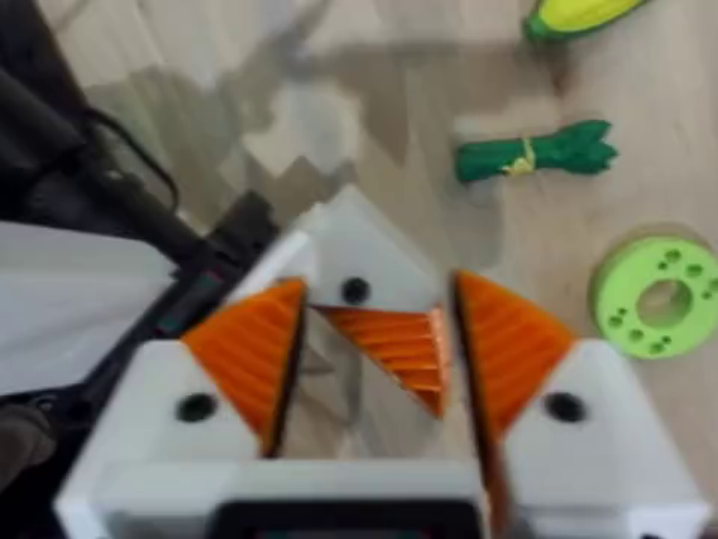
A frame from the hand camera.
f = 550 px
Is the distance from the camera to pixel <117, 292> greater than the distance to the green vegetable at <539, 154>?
No

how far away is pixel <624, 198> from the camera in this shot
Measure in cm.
It's 37 cm away.

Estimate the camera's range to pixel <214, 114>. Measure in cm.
Maybe 36 cm.

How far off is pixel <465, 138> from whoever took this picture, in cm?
I'd say 36 cm.

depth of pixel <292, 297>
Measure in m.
0.18 m from the camera.

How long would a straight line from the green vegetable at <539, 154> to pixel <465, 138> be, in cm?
Best guess: 5 cm.

